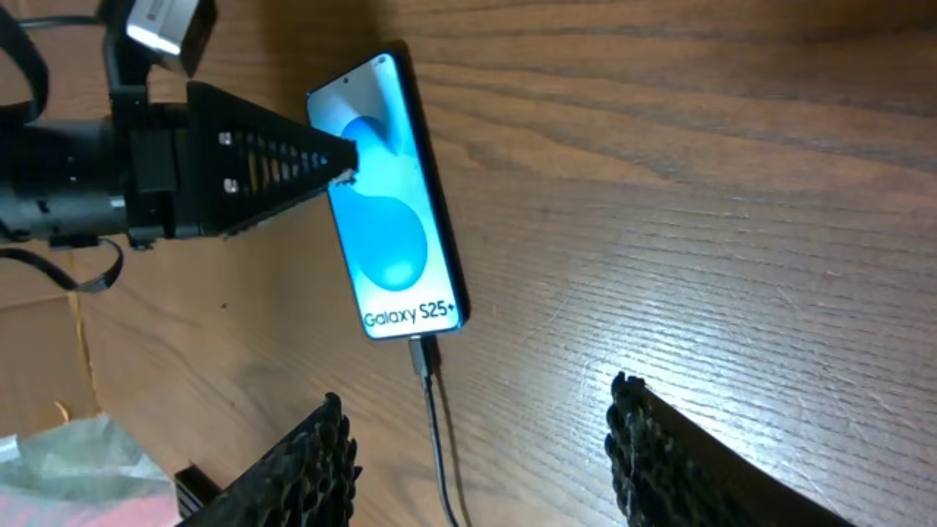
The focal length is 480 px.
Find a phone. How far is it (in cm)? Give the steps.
Pixel: (388, 207)
Endpoints: (355, 68), (418, 334)
Size in the image = sqrt((418 - 355)^2 + (334 - 68)^2) = 273 px
Actual size: about 15.5 cm
Depth = focal length * actual size / size in the image = 480 * 15.5 / 273 = 27.3 cm
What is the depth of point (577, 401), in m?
0.232
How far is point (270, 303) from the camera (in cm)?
39.0
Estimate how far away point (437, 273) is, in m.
0.261
